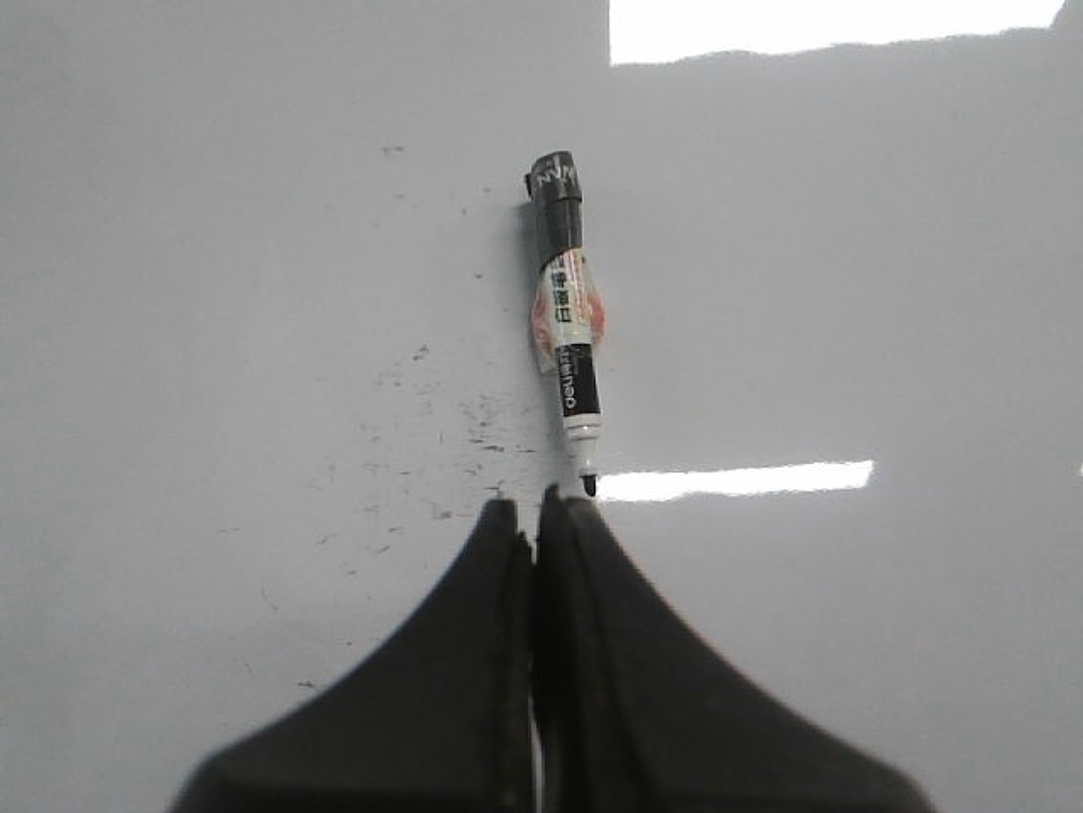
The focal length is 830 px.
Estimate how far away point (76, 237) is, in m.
0.36
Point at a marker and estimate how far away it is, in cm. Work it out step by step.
Pixel: (569, 317)
Edges: (559, 151), (574, 457)
Size in pixels = sqrt((574 - 559)^2 + (457 - 151)^2) = 306 px
Real size: about 12.2 cm
Distance from the camera = focal length * real size / size in pixels = 830 * 12.2 / 306 = 33.1 cm
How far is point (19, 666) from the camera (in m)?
0.32
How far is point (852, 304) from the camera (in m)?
0.35
